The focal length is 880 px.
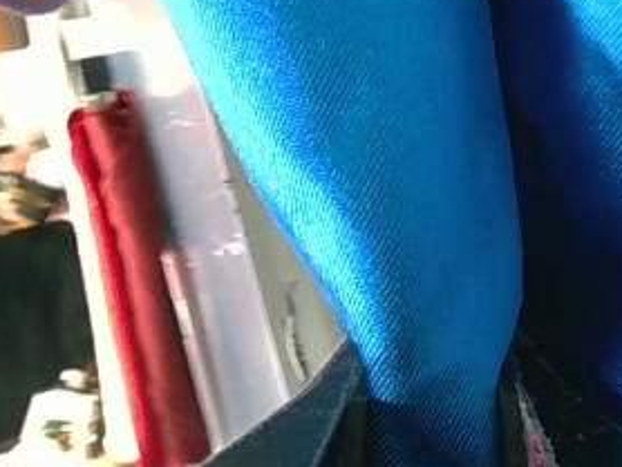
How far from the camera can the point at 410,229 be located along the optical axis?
0.10 meters

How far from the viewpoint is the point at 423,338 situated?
10.6 centimetres

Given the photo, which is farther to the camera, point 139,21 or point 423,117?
point 139,21

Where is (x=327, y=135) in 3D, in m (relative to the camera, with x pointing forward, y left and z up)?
(0.102, -0.002, 0.011)

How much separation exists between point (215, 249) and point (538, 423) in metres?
0.33

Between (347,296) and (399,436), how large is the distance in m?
0.02

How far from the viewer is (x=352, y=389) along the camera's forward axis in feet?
0.37

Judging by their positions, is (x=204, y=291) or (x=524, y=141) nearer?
(x=524, y=141)

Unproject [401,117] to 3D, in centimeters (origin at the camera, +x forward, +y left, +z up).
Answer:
(10.2, -1.1, 1.4)

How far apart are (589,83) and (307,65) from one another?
1.28 inches

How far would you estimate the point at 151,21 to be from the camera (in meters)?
0.45

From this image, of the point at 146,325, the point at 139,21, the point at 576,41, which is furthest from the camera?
the point at 146,325

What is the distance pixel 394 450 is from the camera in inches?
4.31

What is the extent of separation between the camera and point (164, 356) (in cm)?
61.8

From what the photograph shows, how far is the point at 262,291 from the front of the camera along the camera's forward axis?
0.34 metres

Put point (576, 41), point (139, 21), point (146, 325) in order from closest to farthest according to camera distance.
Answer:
point (576, 41) → point (139, 21) → point (146, 325)

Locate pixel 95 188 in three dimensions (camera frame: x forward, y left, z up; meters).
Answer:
(0.625, 0.144, 0.031)

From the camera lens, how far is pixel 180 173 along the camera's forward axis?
18.84 inches

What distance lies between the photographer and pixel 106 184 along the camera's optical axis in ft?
2.02

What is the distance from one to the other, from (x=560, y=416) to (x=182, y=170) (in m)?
0.38

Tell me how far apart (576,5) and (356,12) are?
0.98 inches

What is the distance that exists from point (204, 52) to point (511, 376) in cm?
5.8
